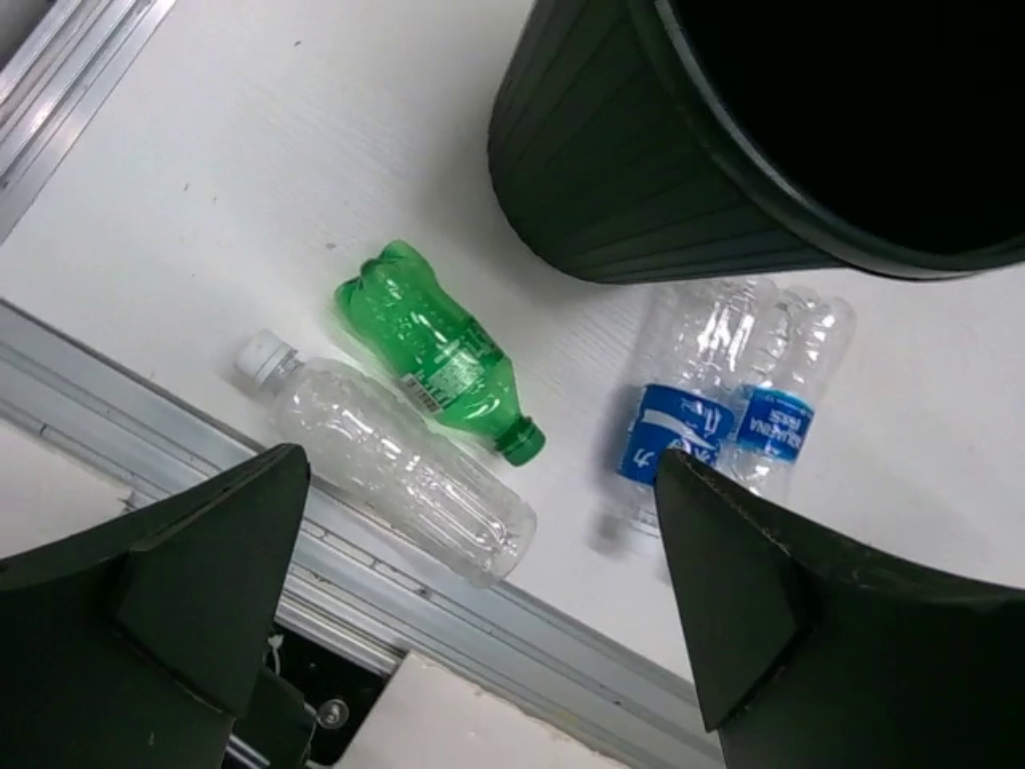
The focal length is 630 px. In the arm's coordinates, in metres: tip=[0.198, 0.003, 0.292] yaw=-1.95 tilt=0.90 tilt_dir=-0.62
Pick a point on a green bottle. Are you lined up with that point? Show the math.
Green bottle: pixel (396, 308)
Where the gripper would land if it went straight down: (379, 410)
Error right in the image ≈ 0.009 m
Error up in the image ≈ 0.061 m
Image right, in the arm's axes = (cos(yaw), sin(yaw)) = (cos(-1.95), sin(-1.95)) = (-0.370, -0.929)
Image up, in the arm's axes = (-sin(yaw), cos(yaw)) = (0.929, -0.370)
Move = error right · image right + error up · image up = 0.009 · (-0.370, -0.929) + 0.061 · (0.929, -0.370) = (0.053, -0.031) m
Goal = tip + move = (0.198, 0.003) + (0.053, -0.031) = (0.251, -0.028) m
Length of the move = √(0.053² + (-0.031)²) = 0.061 m
Lined up (within 0.02 m)? 0.061 ≥ 0.02, so no
